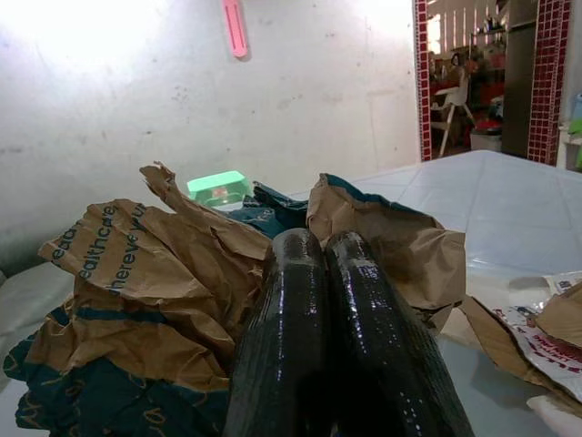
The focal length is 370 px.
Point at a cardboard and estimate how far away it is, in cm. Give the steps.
Location: (419, 254)
Endpoints: (318, 181), (464, 293)
Span in pixels = √((464 − 318)² + (293 − 181)²) = 184 px
Actual span ≈ 5.8 cm
Depth = focal length × actual span ÷ span in pixels = 370 × 5.8 ÷ 184 = 11.7 cm
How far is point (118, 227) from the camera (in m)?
0.110
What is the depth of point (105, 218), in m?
0.112
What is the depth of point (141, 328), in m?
0.090
